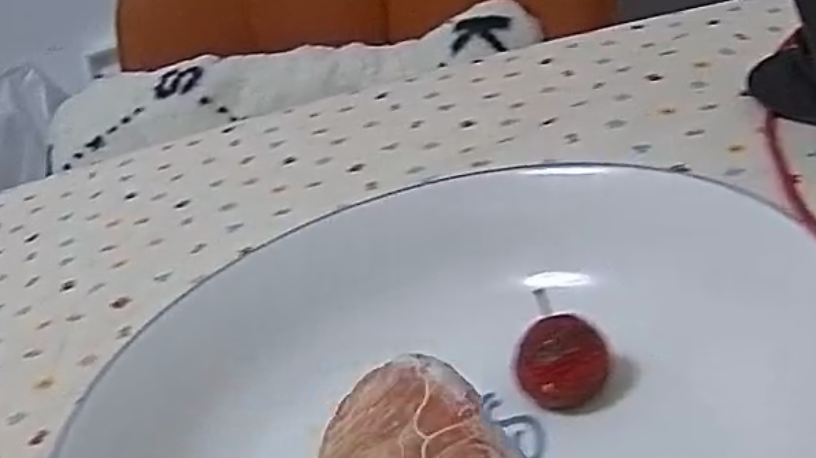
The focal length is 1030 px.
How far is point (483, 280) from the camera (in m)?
0.31
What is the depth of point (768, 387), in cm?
23.7
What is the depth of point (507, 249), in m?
0.32
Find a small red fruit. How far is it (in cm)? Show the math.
Pixel: (566, 362)
Endpoints: (528, 329), (596, 396)
Span in pixels = sqrt((596 - 528)^2 + (396 - 329)^2) = 95 px
Actual span ≈ 2.5 cm
Distance = focal length * actual span / span in pixels = 1030 * 2.5 / 95 = 27.1 cm
